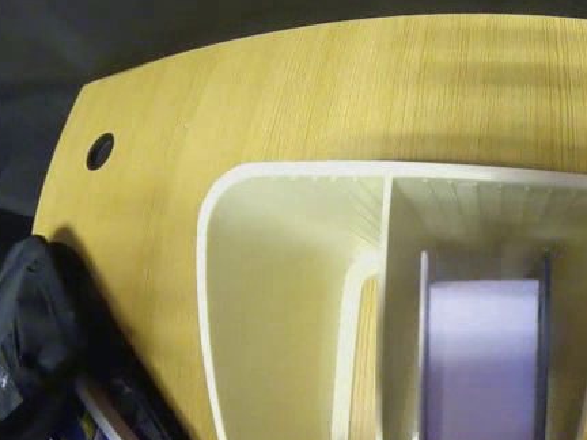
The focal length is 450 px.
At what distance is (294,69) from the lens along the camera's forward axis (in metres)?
0.43

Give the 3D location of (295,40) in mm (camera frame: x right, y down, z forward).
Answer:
(-15, -218, 438)

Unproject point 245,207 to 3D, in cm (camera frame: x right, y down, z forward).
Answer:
(-2.3, -0.7, 20.3)

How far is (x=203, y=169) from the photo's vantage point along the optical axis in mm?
443

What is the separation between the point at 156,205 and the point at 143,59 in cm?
24.0

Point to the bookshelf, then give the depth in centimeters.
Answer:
(296, 322), 27.0 centimeters

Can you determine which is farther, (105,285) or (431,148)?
(105,285)

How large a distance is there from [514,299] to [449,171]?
0.180ft

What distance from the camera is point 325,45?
41.8 centimetres

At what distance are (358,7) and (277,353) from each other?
1.106 ft

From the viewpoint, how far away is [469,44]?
13.73 inches

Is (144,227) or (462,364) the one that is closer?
(462,364)

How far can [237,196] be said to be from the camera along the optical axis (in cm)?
19.2

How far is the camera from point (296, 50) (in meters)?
0.43

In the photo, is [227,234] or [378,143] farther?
[378,143]

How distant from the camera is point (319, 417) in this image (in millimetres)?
294

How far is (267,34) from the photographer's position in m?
0.46

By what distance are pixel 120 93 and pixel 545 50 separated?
536 mm

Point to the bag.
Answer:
(30,330)
